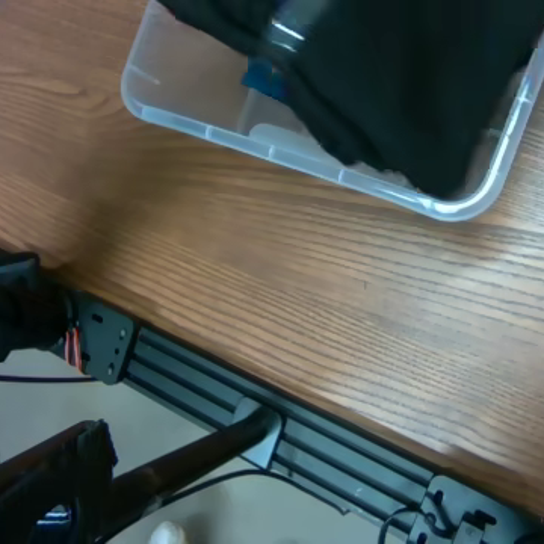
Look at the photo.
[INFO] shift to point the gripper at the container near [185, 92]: left by 0.124 meters, up by 0.038 meters
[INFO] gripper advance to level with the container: 0.333 meters
